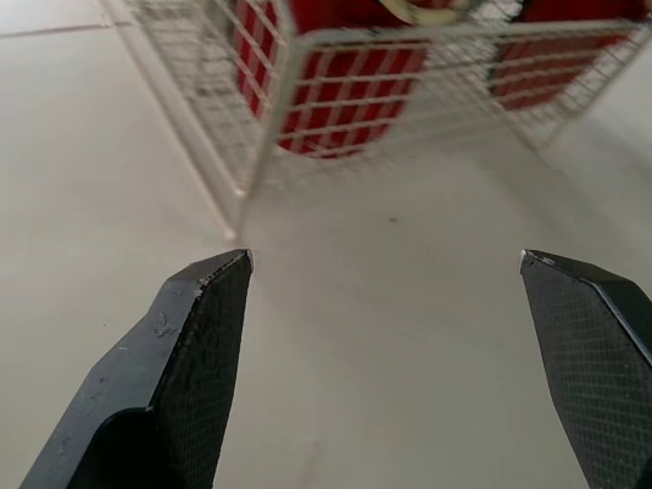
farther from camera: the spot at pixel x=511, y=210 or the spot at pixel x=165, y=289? The spot at pixel x=511, y=210.
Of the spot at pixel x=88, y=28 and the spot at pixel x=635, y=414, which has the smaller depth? The spot at pixel x=635, y=414.
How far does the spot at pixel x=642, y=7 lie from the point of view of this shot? 9.7 inches.
